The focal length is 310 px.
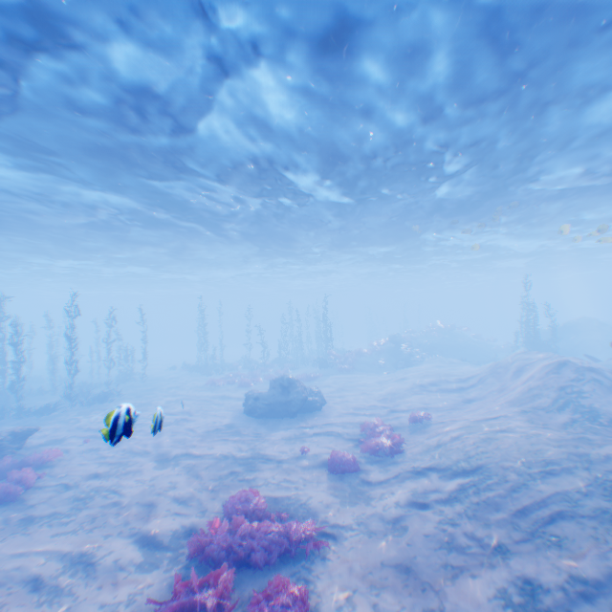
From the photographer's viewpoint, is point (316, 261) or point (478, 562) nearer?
point (478, 562)

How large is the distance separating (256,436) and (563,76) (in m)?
17.7

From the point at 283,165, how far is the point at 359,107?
15.6 feet

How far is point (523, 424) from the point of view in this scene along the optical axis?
426 inches

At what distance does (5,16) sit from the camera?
705 cm

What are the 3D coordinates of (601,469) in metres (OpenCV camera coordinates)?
(6.78, 3.74, 7.01)

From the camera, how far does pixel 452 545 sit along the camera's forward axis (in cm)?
661

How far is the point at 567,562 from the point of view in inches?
211

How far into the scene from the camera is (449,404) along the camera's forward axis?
54.7 ft

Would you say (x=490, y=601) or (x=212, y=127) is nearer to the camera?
(x=490, y=601)

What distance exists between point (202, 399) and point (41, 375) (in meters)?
26.2

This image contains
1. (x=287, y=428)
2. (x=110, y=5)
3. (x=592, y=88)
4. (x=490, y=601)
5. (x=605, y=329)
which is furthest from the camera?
(x=605, y=329)

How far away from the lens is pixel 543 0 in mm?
7137

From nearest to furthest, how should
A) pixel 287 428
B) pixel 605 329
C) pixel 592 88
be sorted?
pixel 592 88 < pixel 287 428 < pixel 605 329

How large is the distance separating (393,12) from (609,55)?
6774mm

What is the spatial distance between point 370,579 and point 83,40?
46.8 feet

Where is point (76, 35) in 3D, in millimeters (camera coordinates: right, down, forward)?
(-5672, -6690, 7578)

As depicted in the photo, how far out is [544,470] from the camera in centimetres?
755

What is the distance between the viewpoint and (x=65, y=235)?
23.8 metres

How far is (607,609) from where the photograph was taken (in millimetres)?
4555

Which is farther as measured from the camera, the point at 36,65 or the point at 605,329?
the point at 605,329

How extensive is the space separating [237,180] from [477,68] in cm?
1078

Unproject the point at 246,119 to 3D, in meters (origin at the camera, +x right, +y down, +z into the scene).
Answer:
(-2.13, -6.67, 10.91)
